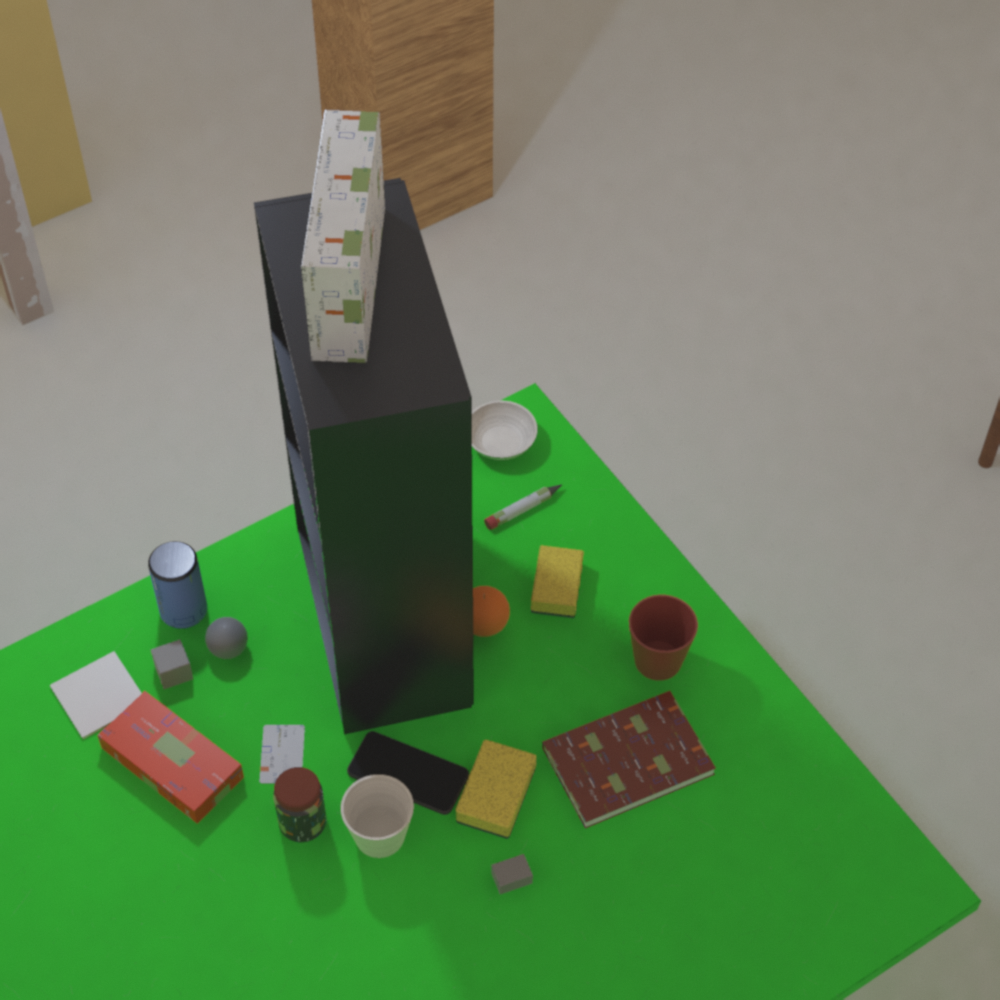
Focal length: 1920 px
From the lens, the cup located at (377,814) is about 2.46 m away.
In this image, the depth of the block located at (511,874) is roughly 2.39 m.
Along the camera's viewing axis, the jar located at (299,804) is 2.36 m out.
Relative to the camera, the card located at (280,750) sits at a depth of 2.52 m.
A string stretched from the jar located at (299,804) to the spot at pixel (538,501) would measure 0.62 m.
The spot at pixel (97,721) appears at a camera distance of 2.53 m.
